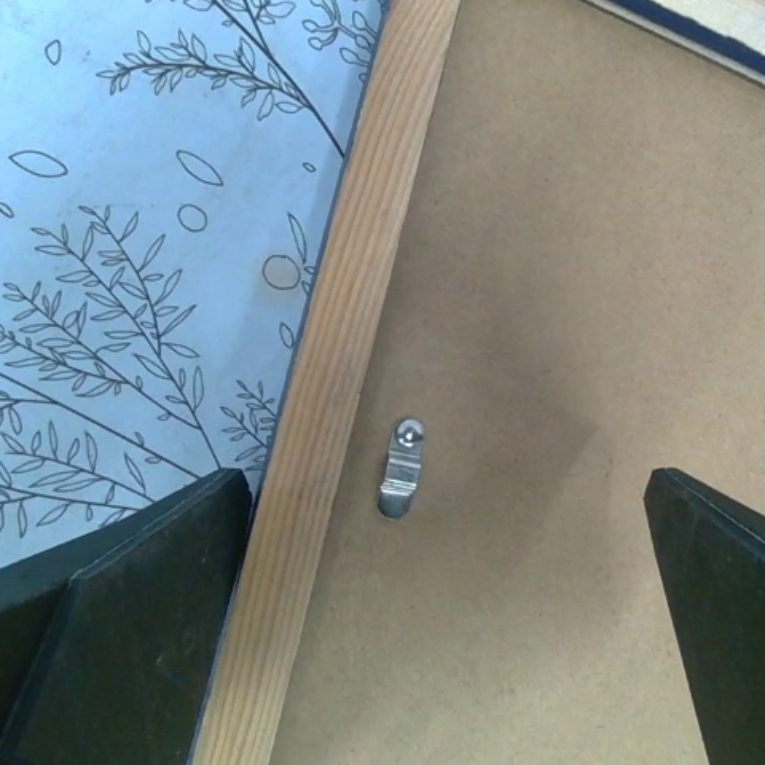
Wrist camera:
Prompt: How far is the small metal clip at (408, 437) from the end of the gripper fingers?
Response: 1.6 cm

